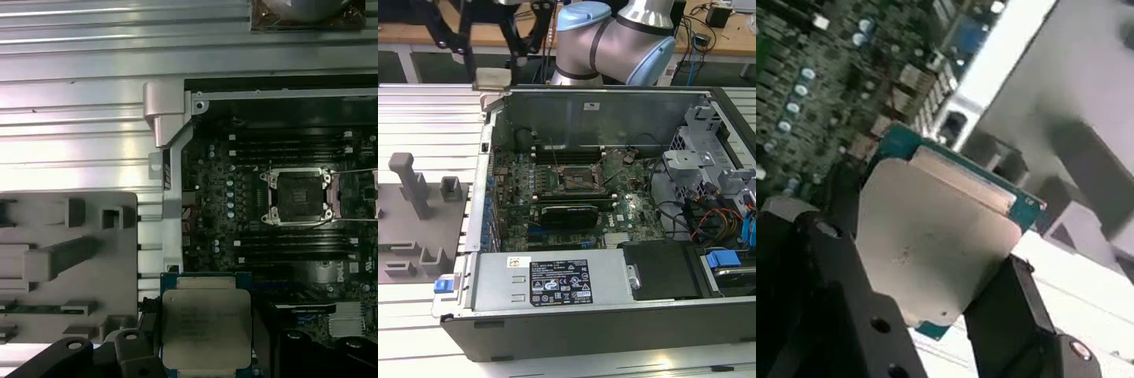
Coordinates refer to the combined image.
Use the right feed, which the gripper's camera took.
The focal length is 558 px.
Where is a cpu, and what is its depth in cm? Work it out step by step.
Location: (925, 231)
Edge pixels: (859, 198), (993, 273)
Size in pixels = sqrt((993 - 859)**2 + (273 - 198)**2) = 154 px
Physical size ~ 4.1 cm
Distance = focal length * physical size / size in pixels = 558 * 4.1 / 154 = 14.9 cm
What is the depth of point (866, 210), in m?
0.137
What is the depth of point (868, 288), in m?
0.094
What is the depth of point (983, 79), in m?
0.233
